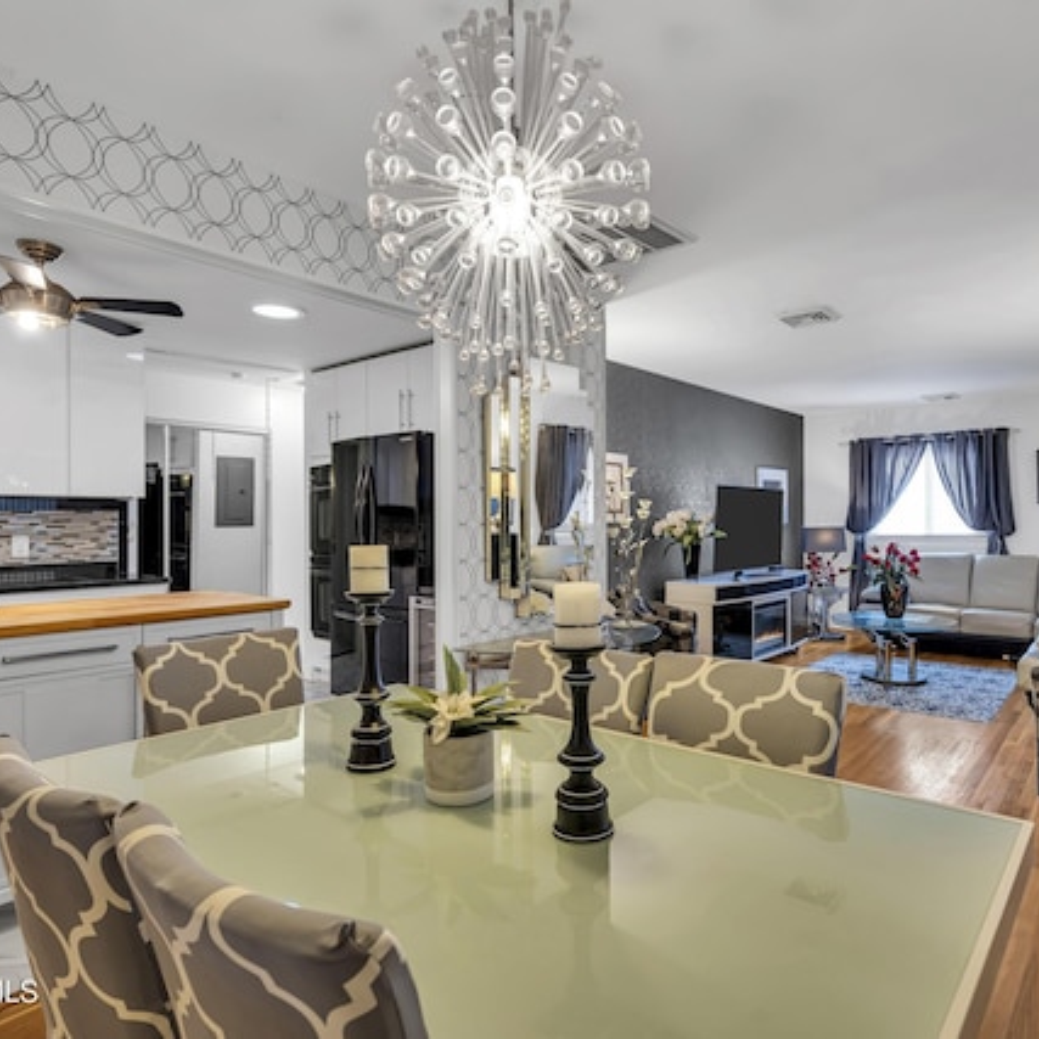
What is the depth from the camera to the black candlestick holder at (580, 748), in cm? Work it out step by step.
Edges: (583, 648), (582, 844)
True size across the line of sight ~ 31.6 cm
Apparent size = sqrt((583 - 582)**2 + (844 - 648)**2) = 196 px
Focal length ~ 740 px
Distance = focal length * true size / apparent size = 740 * 31.6 / 196 = 119.3 cm
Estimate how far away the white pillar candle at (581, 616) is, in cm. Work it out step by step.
Edges: (578, 581), (578, 651)
True size across the line of sight ~ 11.2 cm
Apparent size = 651 - 581 = 70 px
Distance = focal length * true size / apparent size = 740 * 11.2 / 70 = 118.4 cm
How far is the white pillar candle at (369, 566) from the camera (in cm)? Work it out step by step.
Edges: (369, 545), (369, 595)
True size across the line of sight ~ 10.7 cm
Apparent size = 595 - 545 = 50 px
Distance = focal length * true size / apparent size = 740 * 10.7 / 50 = 158.4 cm
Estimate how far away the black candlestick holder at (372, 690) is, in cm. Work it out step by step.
Edges: (372, 593), (370, 773)
True size across the line of sight ~ 38.3 cm
Apparent size = sqrt((372 - 370)**2 + (773 - 593)**2) = 180 px
Distance = focal length * true size / apparent size = 740 * 38.3 / 180 = 157.5 cm
